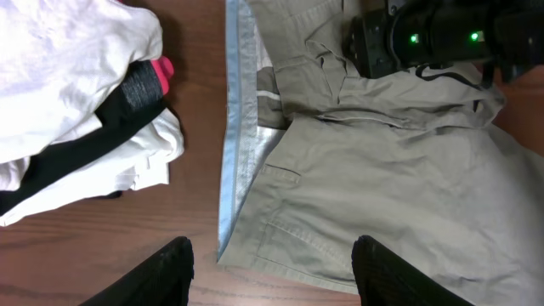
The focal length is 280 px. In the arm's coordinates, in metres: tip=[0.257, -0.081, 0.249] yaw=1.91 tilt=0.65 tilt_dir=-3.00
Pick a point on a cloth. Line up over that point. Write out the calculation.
Cloth: pixel (393, 168)
Where the gripper would land: (243, 215)
Gap right in the picture ≈ 0.207 m
Gap up in the picture ≈ 0.064 m
Picture right, in the arm's axes = (cos(yaw), sin(yaw)) = (cos(1.91), sin(1.91)) = (-0.333, 0.943)
Picture up, in the arm's axes = (-sin(yaw), cos(yaw)) = (-0.943, -0.333)
Move = gap right × picture right + gap up × picture up = 0.207 × (-0.333, 0.943) + 0.064 × (-0.943, -0.333) = (-0.129, 0.174) m
Goal = tip + move = (0.257, -0.081) + (-0.129, 0.174) = (0.128, 0.093) m
Distance to move = √((-0.129)² + 0.174²) = 0.217 m
Already lined up (within 0.02 m)? 0.217 ≥ 0.02, so no
